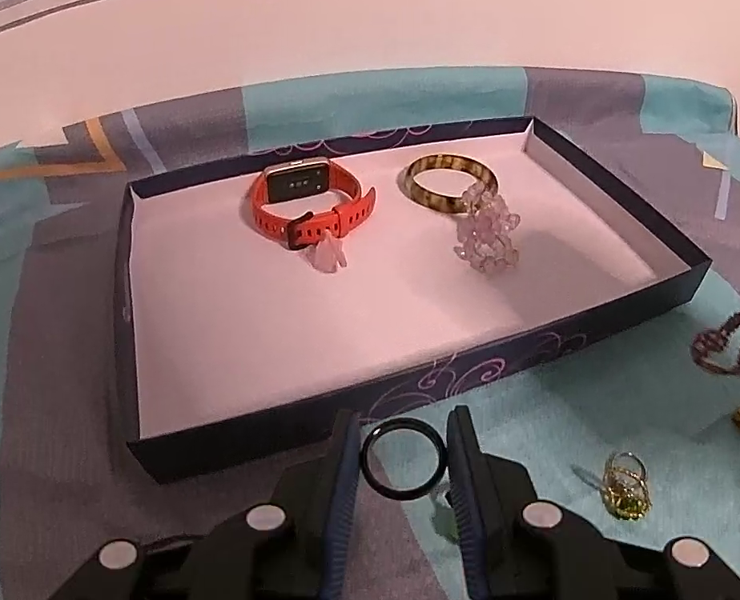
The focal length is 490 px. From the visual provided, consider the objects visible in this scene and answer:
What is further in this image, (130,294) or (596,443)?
(130,294)

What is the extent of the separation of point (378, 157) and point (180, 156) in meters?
0.156

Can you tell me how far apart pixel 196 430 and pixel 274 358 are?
0.214ft

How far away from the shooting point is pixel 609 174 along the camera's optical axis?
0.294m

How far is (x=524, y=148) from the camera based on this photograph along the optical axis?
0.366 m

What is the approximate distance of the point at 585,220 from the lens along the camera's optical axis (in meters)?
0.304

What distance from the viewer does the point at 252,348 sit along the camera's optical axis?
220mm

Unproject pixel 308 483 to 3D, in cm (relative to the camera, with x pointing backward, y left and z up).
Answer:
(-9.5, 1.3, -3.7)

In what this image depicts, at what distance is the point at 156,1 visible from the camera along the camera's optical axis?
28.4 cm

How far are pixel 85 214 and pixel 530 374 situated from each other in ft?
0.975

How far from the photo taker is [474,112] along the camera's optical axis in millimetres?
410

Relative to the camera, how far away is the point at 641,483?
6.75 inches

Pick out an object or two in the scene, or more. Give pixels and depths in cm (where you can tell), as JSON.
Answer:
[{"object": "amber bangle", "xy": [448, 182]}, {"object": "dark blue box", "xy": [396, 402], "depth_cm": 19.0}, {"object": "thin black ring", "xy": [402, 496]}, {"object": "small pale ring", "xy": [328, 257]}, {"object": "orange watch", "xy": [307, 206]}, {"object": "gold-green ring", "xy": [625, 486]}]

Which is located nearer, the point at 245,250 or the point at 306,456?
the point at 306,456

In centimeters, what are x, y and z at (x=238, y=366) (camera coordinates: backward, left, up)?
(-21.3, 5.9, -2.9)

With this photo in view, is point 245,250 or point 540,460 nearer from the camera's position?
point 540,460

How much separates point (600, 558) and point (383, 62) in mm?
395

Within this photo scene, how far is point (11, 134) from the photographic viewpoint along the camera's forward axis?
29.8 centimetres
